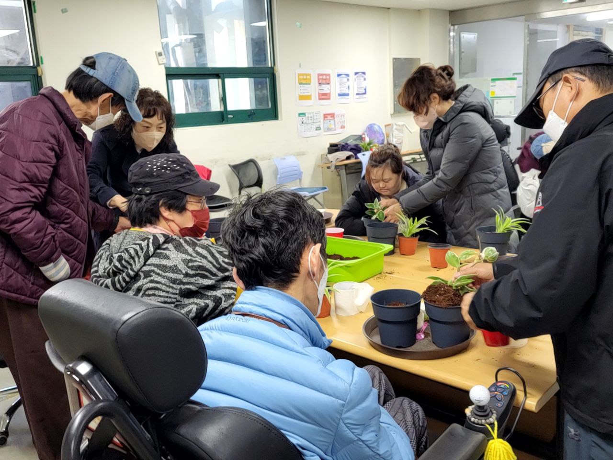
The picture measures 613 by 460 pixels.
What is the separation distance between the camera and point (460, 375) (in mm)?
1402

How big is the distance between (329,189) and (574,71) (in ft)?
18.1

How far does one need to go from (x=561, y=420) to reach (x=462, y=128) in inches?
60.4

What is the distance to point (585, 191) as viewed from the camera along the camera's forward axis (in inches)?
44.2

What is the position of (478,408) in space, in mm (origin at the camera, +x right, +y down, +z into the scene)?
(399, 413, 1222)

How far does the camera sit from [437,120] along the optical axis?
2727 millimetres

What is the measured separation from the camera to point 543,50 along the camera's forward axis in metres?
7.38

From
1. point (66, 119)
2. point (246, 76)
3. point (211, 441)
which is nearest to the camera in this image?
point (211, 441)

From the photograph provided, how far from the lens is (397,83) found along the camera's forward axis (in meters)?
7.69

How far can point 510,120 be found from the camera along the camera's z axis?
7.69 meters

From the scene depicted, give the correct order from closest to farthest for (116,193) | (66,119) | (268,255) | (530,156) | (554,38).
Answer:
(268,255) < (66,119) < (116,193) < (530,156) < (554,38)

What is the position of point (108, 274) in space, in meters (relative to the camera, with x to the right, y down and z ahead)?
(-0.63, 0.14, 1.67)

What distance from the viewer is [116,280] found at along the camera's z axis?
163 cm

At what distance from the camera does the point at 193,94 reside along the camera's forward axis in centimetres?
566

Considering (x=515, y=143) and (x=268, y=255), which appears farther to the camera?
(x=515, y=143)

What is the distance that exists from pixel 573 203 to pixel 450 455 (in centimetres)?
60

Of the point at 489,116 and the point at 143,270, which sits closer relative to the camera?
the point at 143,270

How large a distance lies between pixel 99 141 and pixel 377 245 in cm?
152

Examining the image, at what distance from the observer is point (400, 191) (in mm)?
2842

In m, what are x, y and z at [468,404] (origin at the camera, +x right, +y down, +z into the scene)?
(0.61, 0.65, 1.97)

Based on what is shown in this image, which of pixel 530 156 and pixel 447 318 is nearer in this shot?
pixel 447 318

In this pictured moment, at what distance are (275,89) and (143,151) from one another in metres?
3.80

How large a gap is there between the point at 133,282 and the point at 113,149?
4.34 ft
